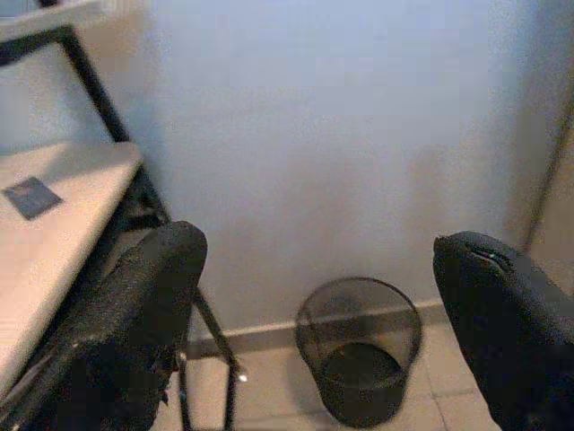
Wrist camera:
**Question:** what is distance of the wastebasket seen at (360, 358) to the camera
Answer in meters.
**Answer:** around 0.932 meters

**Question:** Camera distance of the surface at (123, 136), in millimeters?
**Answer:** around 602 millimeters

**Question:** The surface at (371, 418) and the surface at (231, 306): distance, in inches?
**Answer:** around 16.6 inches

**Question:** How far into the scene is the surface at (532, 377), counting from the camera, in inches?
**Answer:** around 2.5 inches

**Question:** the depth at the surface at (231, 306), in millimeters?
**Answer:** around 944 millimeters

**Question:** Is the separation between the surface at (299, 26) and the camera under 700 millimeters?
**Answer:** yes

